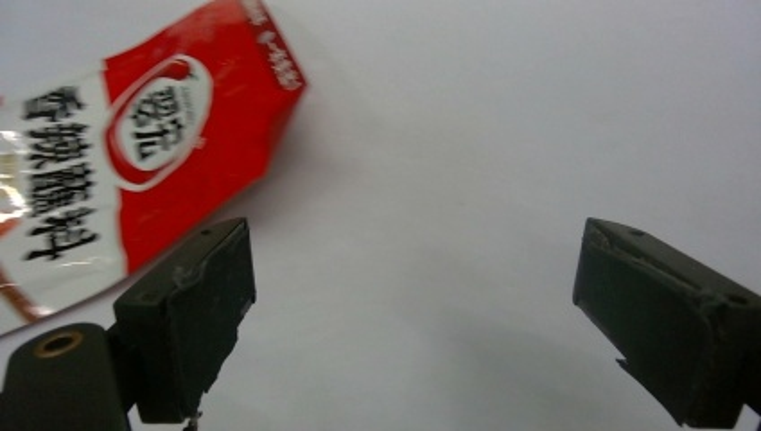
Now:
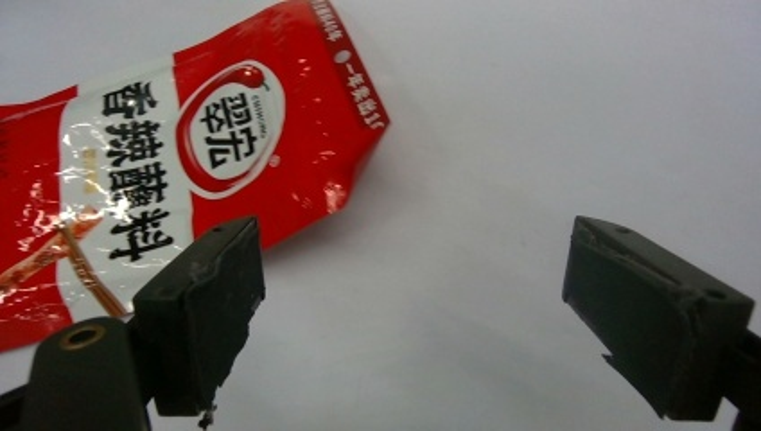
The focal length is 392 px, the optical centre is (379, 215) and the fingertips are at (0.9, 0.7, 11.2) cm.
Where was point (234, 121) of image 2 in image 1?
[163, 113]
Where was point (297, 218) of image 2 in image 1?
[216, 196]
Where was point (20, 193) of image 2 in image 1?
out of view
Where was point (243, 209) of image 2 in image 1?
[169, 196]
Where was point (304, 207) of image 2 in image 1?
[225, 184]
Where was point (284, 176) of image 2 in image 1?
[209, 157]
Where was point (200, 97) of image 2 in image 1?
[128, 96]
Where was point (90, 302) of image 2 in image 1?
[2, 305]
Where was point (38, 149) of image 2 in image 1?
out of view
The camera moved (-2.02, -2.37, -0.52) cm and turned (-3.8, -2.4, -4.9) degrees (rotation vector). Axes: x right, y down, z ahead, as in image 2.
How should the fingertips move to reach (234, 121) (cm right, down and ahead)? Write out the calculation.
Same point in image 1: (163, 113)
Lens distortion: small
With the camera's turn undone = (163, 113) rotated by (3.8, 2.4, 4.9) degrees = (190, 70)
Disparity in y = 70 − 121 = -51 px
Pixels from centre = 70 − 215 = -145 px
Depth = (focal length × move down − pixels from centre × move ahead) / disparity = (392 × (-2.37) − (-145) × (-0.52)) / (-51) = (-929.04 − 75.4) / (-51) = -1004.44 / (-51) = 19.7 cm
Right of the camera = (x − centre x) × depth / focal length = (234 − 379) × 19.7 / 392 = -7.3 cm
Down from the camera = (y − centre y) × depth / focal length = (121 − 215) × 19.7 / 392 = -4.7 cm
Offset = (right, down, depth) − fingertips = (-7.3, -4.7, 19.7) − (0.9, 0.7, 11.2) = (-8.2, -5.4, 8.5) cm
Is that point where the fingertips would close? no
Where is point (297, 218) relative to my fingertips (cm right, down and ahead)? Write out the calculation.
Same point in image 1: (216, 196)
Lens distortion: small
With the camera's turn undone = (216, 196) rotated by (3.8, 2.4, 4.9) degrees = (237, 157)
Disparity in y = 157 − 218 = -61 px
Pixels from centre = 157 − 215 = -58 px
Depth = (focal length × move down − pixels from centre × move ahead) / disparity = (392 × (-2.37) − (-58) × (-0.52)) / (-61) = (-929.04 − 30.16) / (-61) = -959.2 / (-61) = 15.7 cm
Right of the camera = (x − centre x) × depth / focal length = (297 − 379) × 15.7 / 392 = -3.3 cm
Down from the camera = (y − centre y) × depth / focal length = (218 − 215) × 15.7 / 392 = 0.1 cm
Offset = (right, down, depth) − fingertips = (-3.3, 0.1, 15.7) − (0.9, 0.7, 11.2) = (-4.2, -0.6, 4.5) cm
Is that point where the fingertips would close? no
